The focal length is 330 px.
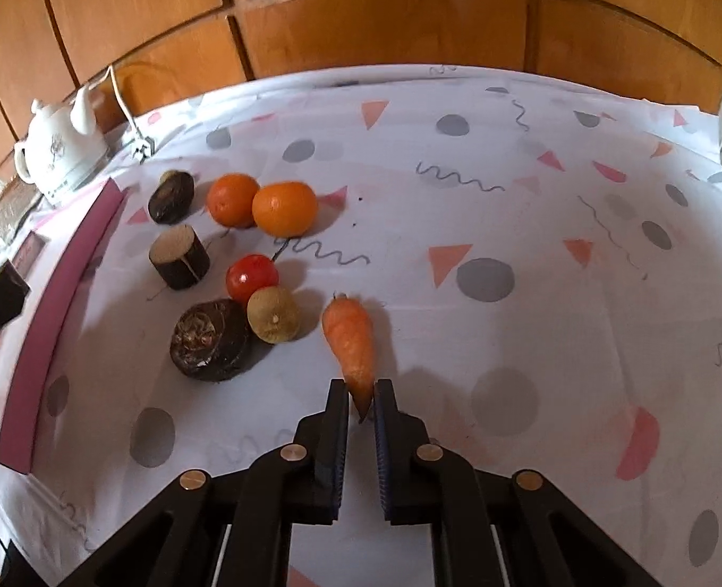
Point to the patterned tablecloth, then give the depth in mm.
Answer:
(527, 196), 204 mm

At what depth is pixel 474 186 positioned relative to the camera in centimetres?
21.6

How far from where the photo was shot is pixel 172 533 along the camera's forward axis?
0.044 meters

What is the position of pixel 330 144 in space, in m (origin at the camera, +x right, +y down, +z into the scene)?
(-0.027, -0.132, 0.269)

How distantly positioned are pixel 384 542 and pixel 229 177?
0.223 meters

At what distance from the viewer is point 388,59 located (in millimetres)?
349

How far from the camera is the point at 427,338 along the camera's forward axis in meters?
0.148

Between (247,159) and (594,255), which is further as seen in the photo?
(247,159)

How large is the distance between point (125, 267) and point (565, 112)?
403 mm

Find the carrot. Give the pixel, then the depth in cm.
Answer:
[350, 339], 13.5 cm

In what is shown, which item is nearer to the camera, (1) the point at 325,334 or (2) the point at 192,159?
(1) the point at 325,334

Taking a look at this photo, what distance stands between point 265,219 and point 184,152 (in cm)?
21.6

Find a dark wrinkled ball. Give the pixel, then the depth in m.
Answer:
(211, 339), 0.136 m

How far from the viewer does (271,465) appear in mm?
68

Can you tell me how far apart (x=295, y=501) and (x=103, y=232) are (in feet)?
1.055

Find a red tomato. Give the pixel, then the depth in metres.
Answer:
[252,277], 0.157 metres

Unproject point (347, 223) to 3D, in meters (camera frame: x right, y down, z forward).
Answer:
(-0.009, -0.045, 0.207)

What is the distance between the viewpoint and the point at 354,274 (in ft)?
0.585

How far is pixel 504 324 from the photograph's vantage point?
146 mm

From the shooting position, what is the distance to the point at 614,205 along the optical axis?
0.629 feet

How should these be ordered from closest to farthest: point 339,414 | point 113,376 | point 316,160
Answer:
point 339,414 → point 113,376 → point 316,160

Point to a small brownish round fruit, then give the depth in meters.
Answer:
(273, 314), 0.144 meters
